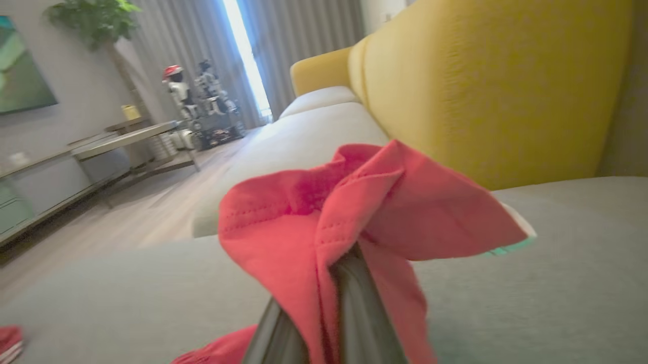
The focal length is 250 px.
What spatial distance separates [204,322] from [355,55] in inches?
74.79

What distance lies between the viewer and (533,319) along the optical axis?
174 mm

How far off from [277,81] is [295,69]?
2.939 feet

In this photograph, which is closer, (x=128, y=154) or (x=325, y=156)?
(x=325, y=156)

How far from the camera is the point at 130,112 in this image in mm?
2622

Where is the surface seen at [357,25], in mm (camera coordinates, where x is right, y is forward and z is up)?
(418, 3094, 2229)

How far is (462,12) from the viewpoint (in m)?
0.360

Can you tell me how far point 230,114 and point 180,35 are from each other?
124.0 centimetres

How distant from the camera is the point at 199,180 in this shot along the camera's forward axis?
2.014m

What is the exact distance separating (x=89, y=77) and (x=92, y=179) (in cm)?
126.5

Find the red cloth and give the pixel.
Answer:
(384,202)

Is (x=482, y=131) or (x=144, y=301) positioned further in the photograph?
(x=482, y=131)

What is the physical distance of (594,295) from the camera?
17.8 centimetres

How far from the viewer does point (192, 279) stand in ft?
0.998

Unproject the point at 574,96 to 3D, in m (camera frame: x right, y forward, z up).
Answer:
(0.401, 0.380, 0.170)

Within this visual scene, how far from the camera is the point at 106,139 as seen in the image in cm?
231.2

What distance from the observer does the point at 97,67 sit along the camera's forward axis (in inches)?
101.54

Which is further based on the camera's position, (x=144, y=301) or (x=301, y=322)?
(x=144, y=301)
